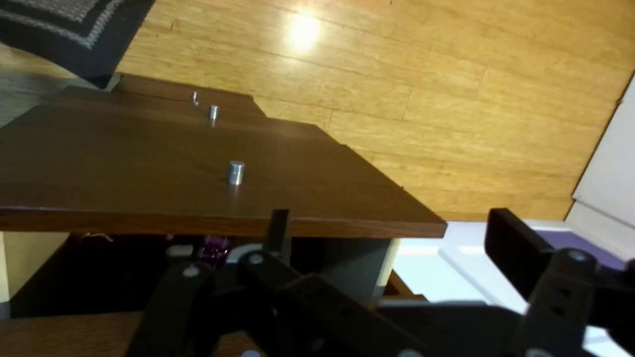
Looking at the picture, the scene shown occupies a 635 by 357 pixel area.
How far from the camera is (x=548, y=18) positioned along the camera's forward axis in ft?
4.965

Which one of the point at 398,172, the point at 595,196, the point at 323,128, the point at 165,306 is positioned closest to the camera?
the point at 165,306

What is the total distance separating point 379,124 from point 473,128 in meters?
0.468

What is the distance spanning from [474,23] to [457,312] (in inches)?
62.06

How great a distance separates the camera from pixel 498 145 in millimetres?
1688

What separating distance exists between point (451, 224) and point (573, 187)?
0.845 metres

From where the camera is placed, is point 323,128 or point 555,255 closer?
point 555,255

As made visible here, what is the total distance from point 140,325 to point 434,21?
58.89 inches

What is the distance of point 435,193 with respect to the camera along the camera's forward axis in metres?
1.674

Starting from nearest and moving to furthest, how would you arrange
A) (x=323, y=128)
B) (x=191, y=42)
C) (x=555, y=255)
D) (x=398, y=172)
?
(x=555, y=255), (x=191, y=42), (x=323, y=128), (x=398, y=172)

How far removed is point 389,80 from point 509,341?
1.396m

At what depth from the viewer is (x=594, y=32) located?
1.608 meters

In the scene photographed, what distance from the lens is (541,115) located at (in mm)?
1708

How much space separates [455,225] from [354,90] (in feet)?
2.709

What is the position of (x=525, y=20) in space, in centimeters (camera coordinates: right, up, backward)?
(84.3, 65.0, -148.6)

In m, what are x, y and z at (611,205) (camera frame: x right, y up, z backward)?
(1.537, -0.136, -1.915)

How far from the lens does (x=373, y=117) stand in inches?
55.71

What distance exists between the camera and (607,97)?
5.879ft

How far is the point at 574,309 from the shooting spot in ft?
0.279

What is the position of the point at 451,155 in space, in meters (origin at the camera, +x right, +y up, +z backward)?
(0.588, 0.106, -1.620)

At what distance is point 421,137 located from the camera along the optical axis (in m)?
1.527

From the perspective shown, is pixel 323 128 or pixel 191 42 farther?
pixel 323 128

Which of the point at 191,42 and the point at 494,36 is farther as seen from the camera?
the point at 494,36
